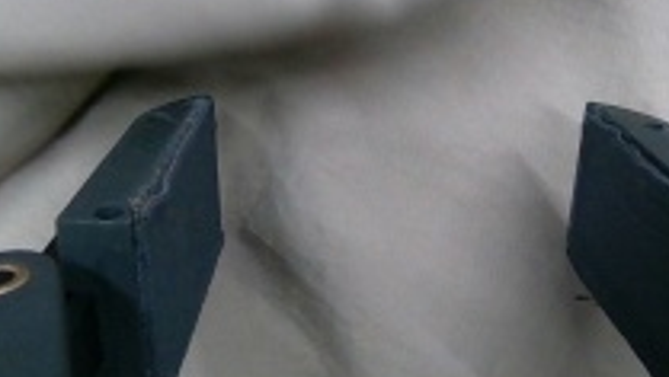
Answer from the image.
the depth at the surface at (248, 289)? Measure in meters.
0.124 m
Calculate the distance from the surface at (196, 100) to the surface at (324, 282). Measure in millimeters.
37 mm
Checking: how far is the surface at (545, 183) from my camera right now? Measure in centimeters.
12.9 cm
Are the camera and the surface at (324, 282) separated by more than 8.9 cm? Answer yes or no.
yes
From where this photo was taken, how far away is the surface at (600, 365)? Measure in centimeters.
11.2 cm
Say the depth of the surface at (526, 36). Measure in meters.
0.149 m
